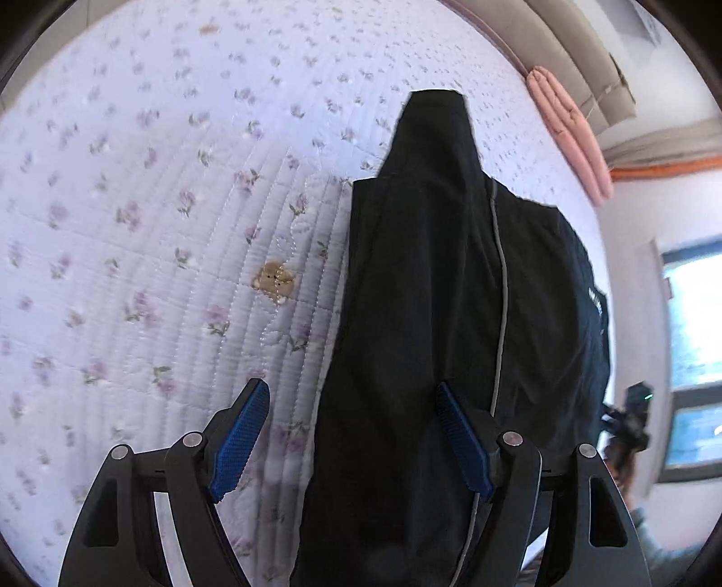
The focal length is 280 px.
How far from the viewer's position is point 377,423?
10.1cm

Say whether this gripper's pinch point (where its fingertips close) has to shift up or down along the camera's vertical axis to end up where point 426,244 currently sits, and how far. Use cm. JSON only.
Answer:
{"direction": "up", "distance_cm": 6.3}

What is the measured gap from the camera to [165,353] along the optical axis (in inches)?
4.56

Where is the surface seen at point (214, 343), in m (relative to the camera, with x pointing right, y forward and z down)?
(-0.073, 0.130, 0.019)

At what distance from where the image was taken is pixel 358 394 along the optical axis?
0.106 metres

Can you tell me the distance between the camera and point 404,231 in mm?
120

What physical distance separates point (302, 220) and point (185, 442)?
14.0 centimetres

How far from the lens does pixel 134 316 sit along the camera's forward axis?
0.358 ft

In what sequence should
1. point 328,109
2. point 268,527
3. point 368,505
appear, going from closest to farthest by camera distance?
point 368,505 → point 268,527 → point 328,109

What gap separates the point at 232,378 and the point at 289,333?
0.040m

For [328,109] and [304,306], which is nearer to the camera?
[304,306]

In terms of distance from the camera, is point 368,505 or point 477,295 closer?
point 368,505

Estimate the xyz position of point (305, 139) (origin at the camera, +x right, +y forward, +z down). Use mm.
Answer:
(-38, 182, -127)

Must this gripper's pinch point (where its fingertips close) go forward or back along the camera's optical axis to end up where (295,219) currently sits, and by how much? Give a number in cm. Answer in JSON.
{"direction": "forward", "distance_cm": 3.4}

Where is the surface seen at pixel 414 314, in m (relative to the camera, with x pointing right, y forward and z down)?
(0.024, 0.113, 0.003)

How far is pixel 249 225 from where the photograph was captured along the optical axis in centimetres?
14.9

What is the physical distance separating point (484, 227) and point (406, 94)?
240 millimetres

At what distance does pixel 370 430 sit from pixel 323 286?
0.091 meters

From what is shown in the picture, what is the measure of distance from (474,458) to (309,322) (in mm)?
113

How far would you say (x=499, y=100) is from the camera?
46.3 centimetres

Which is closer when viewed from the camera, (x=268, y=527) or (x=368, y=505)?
(x=368, y=505)

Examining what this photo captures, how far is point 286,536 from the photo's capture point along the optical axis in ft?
0.397

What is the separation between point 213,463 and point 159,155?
0.172 metres

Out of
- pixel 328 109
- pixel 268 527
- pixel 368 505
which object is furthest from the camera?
pixel 328 109

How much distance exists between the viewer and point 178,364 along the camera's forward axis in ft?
0.389

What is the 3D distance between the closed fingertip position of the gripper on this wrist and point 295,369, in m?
0.037

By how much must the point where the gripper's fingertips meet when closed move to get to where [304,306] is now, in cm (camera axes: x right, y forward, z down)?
(-2.9, 2.7, -3.5)
